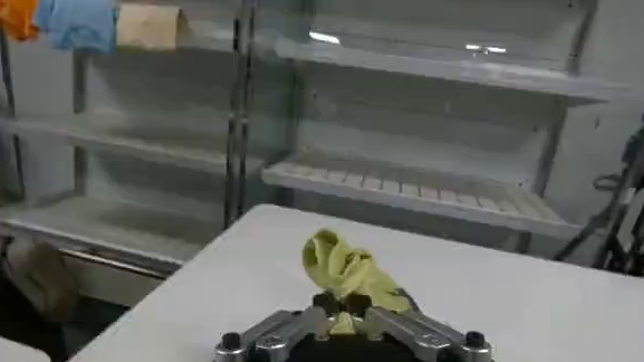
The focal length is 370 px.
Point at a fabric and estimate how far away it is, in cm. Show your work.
Position in the image: (76, 21)
Edges: (37, 26), (114, 26)
Size in pixels = 114 - 37 = 77 px
Real size ≈ 24.4 cm
Distance from the camera = focal length * real size / size in pixels = 370 * 24.4 / 77 = 117.2 cm
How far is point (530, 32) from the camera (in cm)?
121.9
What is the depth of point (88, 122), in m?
1.405
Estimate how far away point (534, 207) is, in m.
1.118
